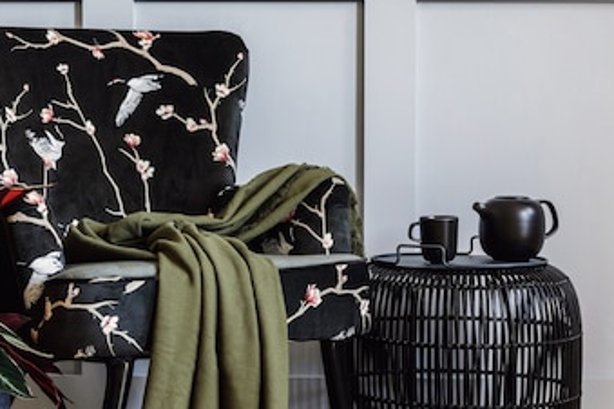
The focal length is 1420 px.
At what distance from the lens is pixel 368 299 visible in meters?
2.73

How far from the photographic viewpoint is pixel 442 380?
115 inches

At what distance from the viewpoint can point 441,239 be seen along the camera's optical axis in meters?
2.99

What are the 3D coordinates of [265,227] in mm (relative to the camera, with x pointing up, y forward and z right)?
(-46, 2855, -84)

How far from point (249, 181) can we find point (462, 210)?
0.56 m

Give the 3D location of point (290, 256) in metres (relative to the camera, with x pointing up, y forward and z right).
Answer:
(-0.10, 2.78, -0.03)

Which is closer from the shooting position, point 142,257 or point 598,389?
point 142,257

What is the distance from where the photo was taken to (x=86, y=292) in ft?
7.93

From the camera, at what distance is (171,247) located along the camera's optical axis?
2566 millimetres

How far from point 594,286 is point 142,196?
1.14 m

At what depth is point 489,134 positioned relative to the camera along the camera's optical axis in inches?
134

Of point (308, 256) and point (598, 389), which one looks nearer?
point (308, 256)

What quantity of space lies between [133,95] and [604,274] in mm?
1217

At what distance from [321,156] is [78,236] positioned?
0.89 meters

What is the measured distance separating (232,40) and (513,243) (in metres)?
0.76

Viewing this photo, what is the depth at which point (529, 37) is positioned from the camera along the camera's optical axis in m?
3.39

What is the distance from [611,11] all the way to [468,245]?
65 cm

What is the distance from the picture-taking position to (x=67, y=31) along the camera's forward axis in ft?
10.1

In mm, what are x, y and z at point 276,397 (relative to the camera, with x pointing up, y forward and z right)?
(-343, 2530, -55)

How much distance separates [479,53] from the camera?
3.39 m

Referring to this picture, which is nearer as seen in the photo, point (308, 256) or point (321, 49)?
point (308, 256)
